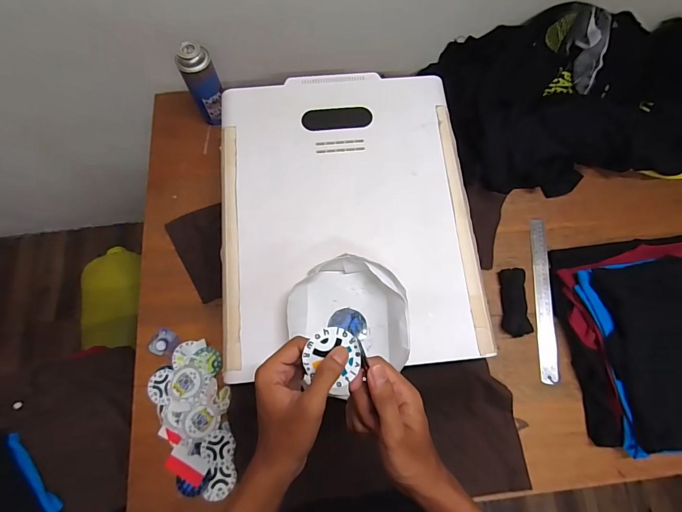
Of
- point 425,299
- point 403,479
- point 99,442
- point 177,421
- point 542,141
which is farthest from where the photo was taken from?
point 99,442

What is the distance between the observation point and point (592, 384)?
0.667 metres

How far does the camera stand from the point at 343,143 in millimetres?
640

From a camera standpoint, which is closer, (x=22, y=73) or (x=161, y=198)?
(x=161, y=198)

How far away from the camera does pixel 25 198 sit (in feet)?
5.425

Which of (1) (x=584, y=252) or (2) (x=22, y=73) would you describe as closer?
(1) (x=584, y=252)

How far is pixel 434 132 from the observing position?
0.642 m

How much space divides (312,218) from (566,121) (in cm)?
60.5

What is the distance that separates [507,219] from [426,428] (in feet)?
1.835

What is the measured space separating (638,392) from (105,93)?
2044 mm

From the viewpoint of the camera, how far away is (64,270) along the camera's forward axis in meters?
1.555

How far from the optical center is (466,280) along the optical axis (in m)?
0.575

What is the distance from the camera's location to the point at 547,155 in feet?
2.418

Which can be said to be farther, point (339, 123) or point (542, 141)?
point (542, 141)

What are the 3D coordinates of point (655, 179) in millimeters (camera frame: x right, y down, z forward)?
(694, -168, 813)

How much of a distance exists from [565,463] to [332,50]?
0.914 metres

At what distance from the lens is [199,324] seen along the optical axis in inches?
27.87

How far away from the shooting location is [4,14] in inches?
49.83

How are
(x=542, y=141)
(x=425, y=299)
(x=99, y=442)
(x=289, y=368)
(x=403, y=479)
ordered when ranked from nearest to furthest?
1. (x=403, y=479)
2. (x=289, y=368)
3. (x=425, y=299)
4. (x=542, y=141)
5. (x=99, y=442)

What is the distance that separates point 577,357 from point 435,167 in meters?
0.442

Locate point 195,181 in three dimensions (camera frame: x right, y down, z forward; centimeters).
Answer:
(-31.5, -16.2, 81.3)

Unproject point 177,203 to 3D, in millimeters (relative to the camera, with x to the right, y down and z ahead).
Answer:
(-339, -109, 781)

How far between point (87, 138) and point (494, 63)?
1.700 metres
